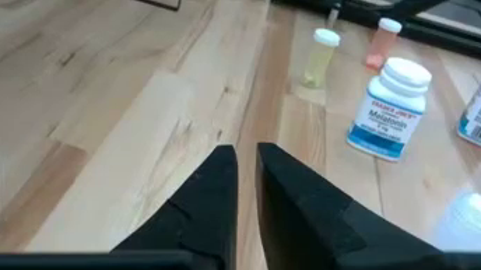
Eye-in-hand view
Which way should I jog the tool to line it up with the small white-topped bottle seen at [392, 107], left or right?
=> Relative to the end effector, the small white-topped bottle seen at [392, 107] falls on the right.
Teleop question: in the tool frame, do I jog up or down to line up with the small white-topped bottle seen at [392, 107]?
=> To aim directly at the small white-topped bottle seen at [392, 107], the end effector must shift, in its own frame, down.
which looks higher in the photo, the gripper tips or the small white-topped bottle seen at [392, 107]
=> In the photo, the small white-topped bottle seen at [392, 107] appears higher than the gripper tips.
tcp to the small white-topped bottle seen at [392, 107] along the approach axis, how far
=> Moving straight along its axis, the tool tip reaches the level of the small white-topped bottle seen at [392, 107] after 0.260 metres.
